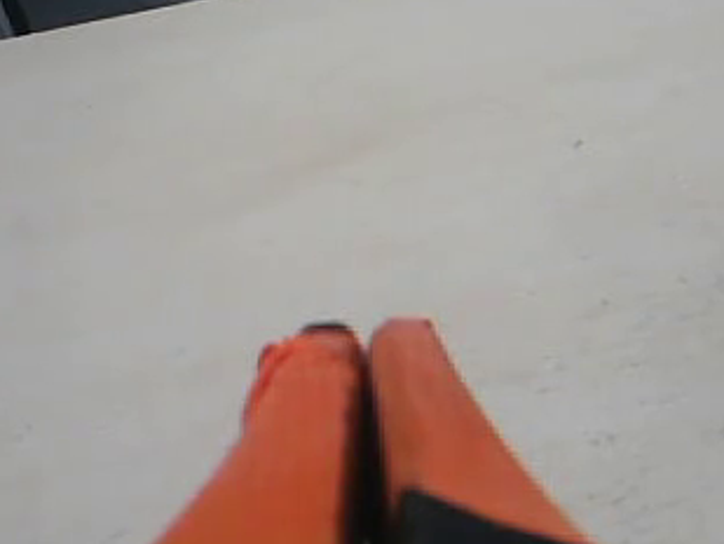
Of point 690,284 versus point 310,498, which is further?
point 690,284

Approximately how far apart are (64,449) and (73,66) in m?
0.311

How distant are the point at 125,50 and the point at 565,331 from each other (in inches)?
14.33

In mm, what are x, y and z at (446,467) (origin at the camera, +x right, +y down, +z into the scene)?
(6, 14, 90)

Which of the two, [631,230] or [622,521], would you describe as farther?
[631,230]

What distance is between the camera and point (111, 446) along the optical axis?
0.411 meters

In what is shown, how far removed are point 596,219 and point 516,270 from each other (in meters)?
0.043

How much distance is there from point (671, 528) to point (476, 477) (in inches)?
10.64

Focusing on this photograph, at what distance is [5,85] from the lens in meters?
0.657

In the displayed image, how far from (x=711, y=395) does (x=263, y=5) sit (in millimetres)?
404

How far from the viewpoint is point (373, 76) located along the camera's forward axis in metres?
0.585

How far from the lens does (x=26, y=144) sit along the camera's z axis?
1.958 ft

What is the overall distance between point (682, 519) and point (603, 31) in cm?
30.2

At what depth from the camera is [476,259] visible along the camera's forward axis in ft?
1.482

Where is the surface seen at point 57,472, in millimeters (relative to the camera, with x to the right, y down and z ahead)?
(-103, 67, 406)

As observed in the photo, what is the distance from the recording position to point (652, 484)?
35.4 cm

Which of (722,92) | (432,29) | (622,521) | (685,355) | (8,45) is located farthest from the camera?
(8,45)

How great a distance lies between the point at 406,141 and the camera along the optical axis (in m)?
0.531

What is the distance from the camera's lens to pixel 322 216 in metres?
0.494

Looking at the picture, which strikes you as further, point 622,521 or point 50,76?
point 50,76

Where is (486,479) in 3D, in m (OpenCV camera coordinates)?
(0.009, 0.015, 0.089)

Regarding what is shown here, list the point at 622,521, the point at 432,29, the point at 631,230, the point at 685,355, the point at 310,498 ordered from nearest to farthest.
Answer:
1. the point at 310,498
2. the point at 622,521
3. the point at 685,355
4. the point at 631,230
5. the point at 432,29

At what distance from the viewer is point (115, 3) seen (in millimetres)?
872
